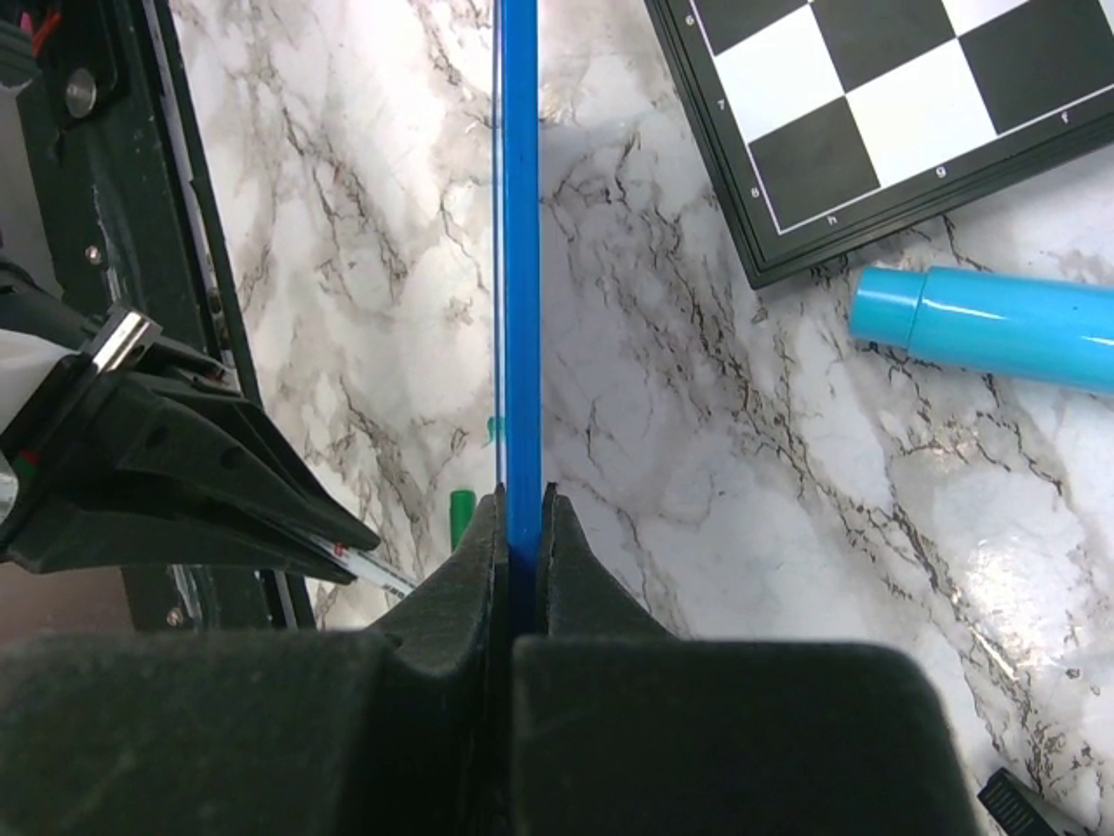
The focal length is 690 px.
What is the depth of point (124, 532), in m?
0.200
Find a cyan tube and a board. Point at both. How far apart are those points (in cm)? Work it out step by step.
Cyan tube: pixel (1034, 330), depth ~ 20.7 cm
Board: pixel (848, 121), depth ~ 23.4 cm
Gap in the image plane ~ 8.8 cm
Depth gap = 23.4 - 20.7 = 2.7 cm
Total distance = sqrt(gap in the image plane**2 + depth gap**2) = sqrt(8.8**2 + 2.7**2) = 9.2 cm
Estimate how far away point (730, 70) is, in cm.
25.0
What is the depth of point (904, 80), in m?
0.226
